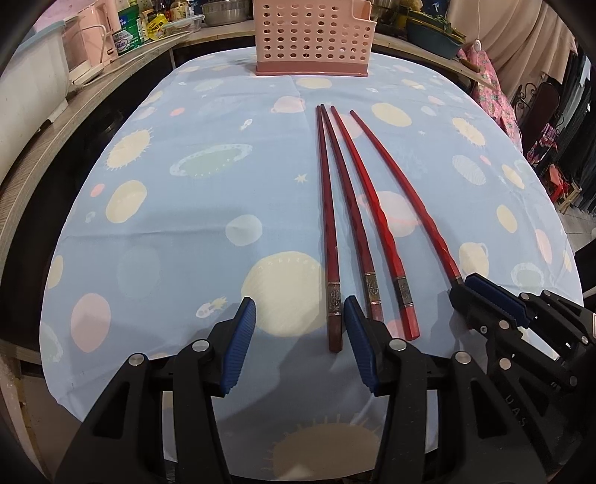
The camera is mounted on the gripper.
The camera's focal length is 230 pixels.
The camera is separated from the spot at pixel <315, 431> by 90mm.
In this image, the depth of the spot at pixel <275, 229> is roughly 149mm.
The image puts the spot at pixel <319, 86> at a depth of 257mm.
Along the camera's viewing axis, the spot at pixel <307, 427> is 92mm out.
